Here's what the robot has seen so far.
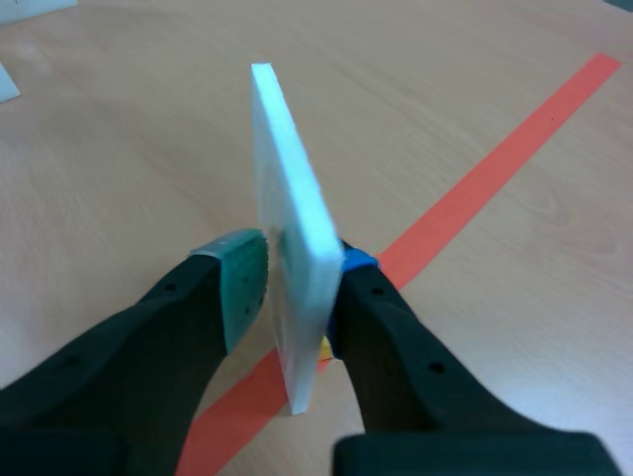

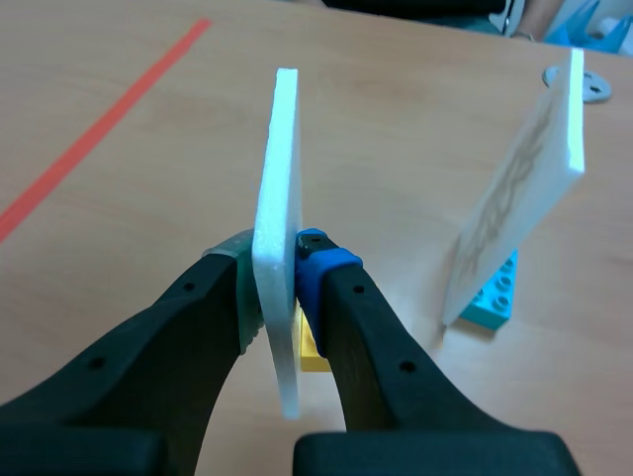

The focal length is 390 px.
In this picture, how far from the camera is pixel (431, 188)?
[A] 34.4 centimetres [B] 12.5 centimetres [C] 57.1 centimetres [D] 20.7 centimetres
A

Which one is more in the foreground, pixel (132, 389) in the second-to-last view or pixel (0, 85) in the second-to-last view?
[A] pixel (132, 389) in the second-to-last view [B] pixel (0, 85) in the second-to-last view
A

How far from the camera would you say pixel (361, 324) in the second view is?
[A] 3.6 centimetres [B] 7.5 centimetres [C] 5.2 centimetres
B

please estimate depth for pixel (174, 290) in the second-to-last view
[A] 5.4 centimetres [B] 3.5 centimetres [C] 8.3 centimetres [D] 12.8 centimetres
C

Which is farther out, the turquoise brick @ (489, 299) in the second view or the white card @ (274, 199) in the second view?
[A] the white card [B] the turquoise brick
B

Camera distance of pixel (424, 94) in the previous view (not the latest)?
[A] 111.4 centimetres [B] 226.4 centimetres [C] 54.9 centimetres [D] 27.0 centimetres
D

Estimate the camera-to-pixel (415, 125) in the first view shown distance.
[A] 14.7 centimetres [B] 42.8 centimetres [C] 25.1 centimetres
C

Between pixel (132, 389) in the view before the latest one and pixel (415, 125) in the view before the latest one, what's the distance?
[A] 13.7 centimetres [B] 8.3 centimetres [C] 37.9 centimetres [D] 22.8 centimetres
D

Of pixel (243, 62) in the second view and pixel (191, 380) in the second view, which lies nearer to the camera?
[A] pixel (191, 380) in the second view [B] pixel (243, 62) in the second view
A

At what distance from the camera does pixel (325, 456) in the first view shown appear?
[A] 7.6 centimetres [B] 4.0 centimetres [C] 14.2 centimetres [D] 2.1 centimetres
C

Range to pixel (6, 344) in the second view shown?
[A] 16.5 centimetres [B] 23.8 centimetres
B

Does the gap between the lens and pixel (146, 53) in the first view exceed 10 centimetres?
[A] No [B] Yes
B

